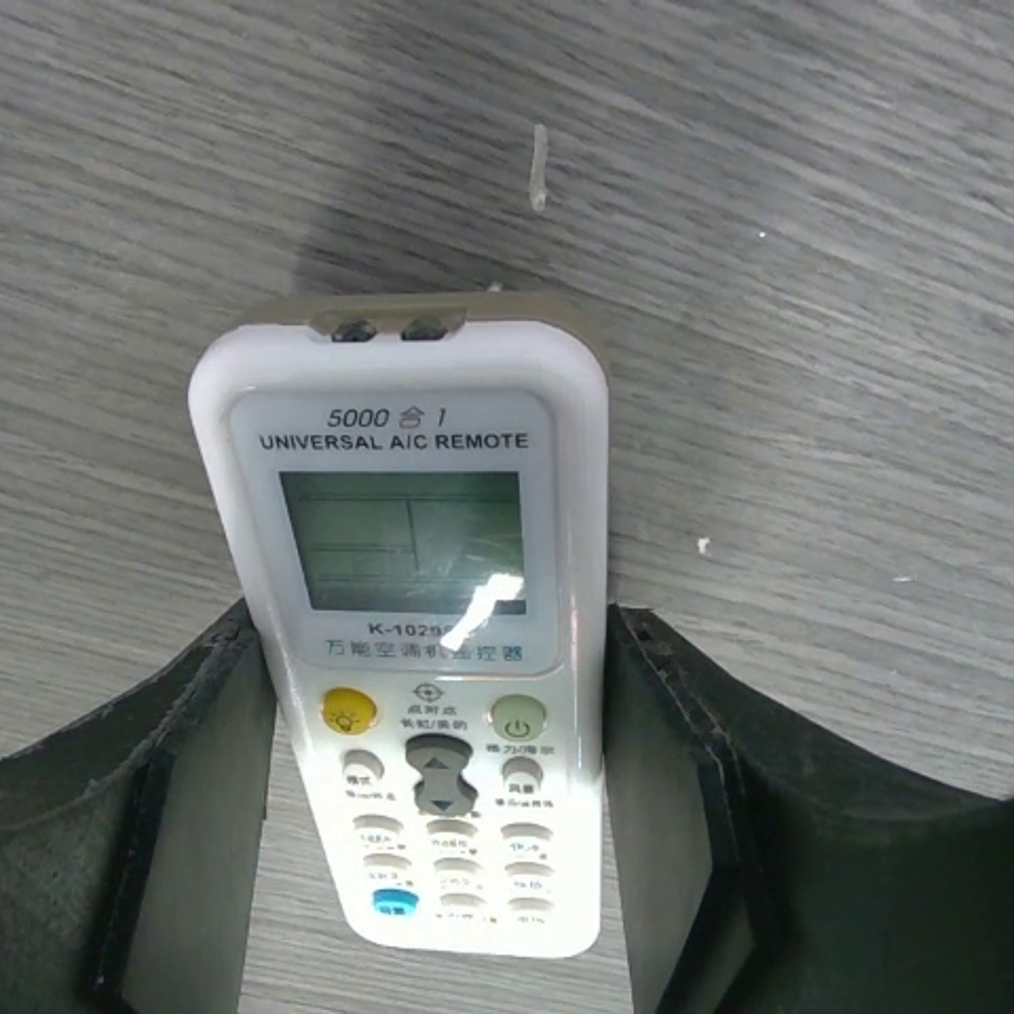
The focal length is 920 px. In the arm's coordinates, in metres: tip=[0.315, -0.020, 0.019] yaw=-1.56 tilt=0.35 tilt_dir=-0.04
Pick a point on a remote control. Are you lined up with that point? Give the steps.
Remote control: pixel (400, 412)
Going straight down, the gripper lands at: (451, 621)
Error right in the picture: about -0.006 m
Error up in the picture: about 0.046 m
Picture right, in the arm's axes = (cos(yaw), sin(yaw)) = (cos(-1.56), sin(-1.56)) = (0.011, -1.000)
Picture up, in the arm's axes = (-sin(yaw), cos(yaw)) = (1.000, 0.011)
Move = error right * picture right + error up * picture up = -0.006 * (0.011, -1.000) + 0.046 * (1.000, 0.011) = (0.046, 0.007) m
New position = tip + move = (0.315, -0.020) + (0.046, 0.007) = (0.361, -0.013) m
Distance to move = sqrt(0.046^2 + 0.007^2) = 0.047 m
Lined up (within 0.02 m)? 0.047 >= 0.02, so no
